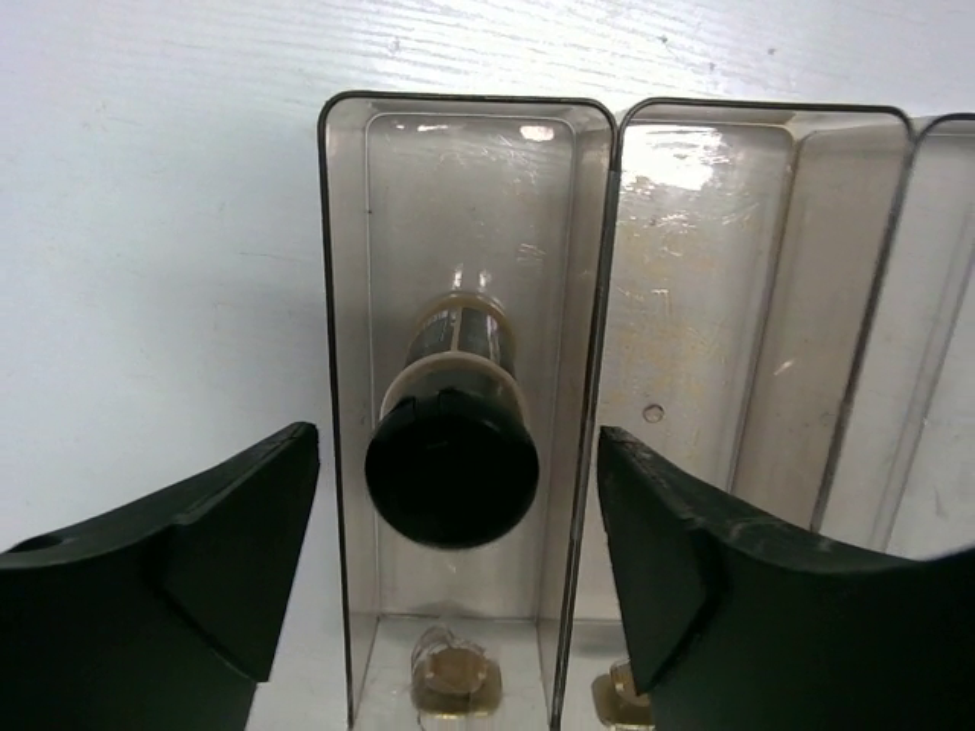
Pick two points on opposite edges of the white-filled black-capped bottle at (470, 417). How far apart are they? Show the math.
True size ≈ 3.7 cm
Edge pixels: (372, 437), (524, 407)
Size in the image = √((524 - 372)² + (437 - 407)²) = 155 px
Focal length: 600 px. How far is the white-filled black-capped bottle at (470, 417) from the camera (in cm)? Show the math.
Depth = focal length × true size / size in the image = 600 × 3.7 / 155 = 14.3 cm
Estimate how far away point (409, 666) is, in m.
0.256
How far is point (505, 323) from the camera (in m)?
0.231
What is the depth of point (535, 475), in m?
0.138
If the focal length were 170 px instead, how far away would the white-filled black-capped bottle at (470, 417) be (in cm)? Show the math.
Depth = focal length × true size / size in the image = 170 × 3.7 / 155 = 4.1 cm
